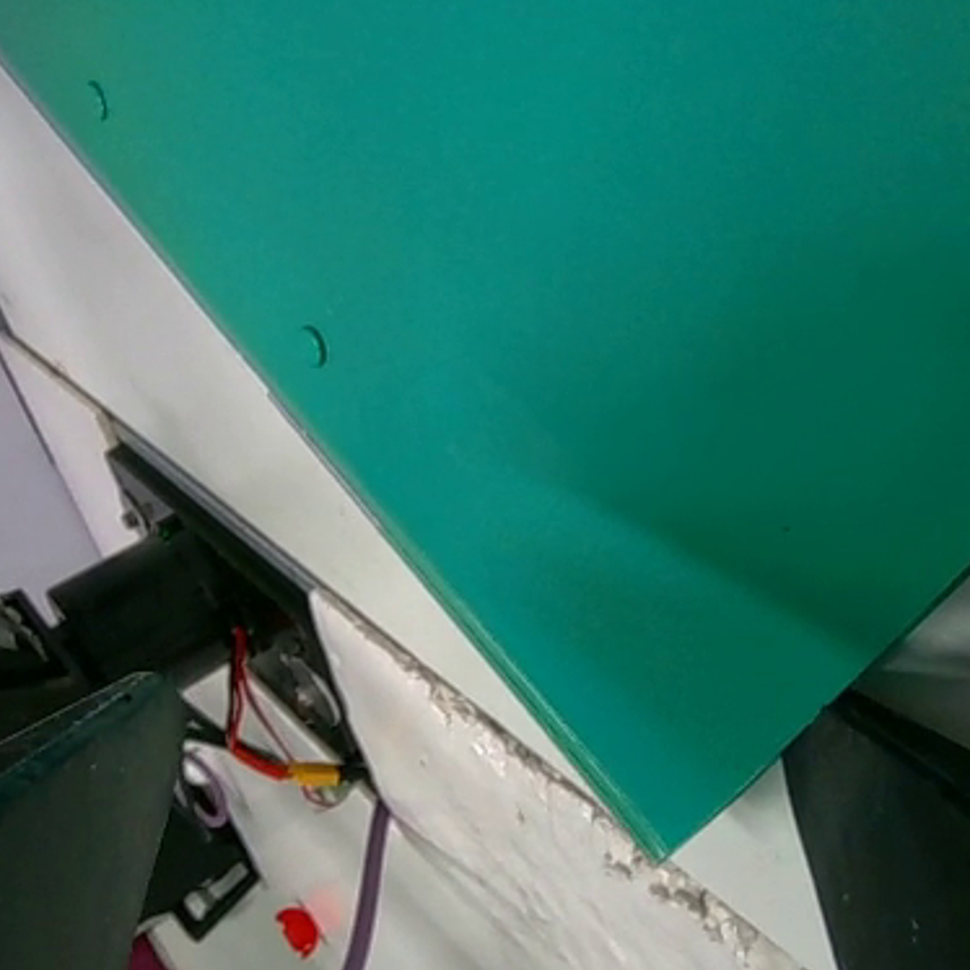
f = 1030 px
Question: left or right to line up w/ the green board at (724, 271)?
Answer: right

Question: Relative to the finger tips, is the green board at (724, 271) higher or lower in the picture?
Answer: higher

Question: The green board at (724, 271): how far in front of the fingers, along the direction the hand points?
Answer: 0.8 inches

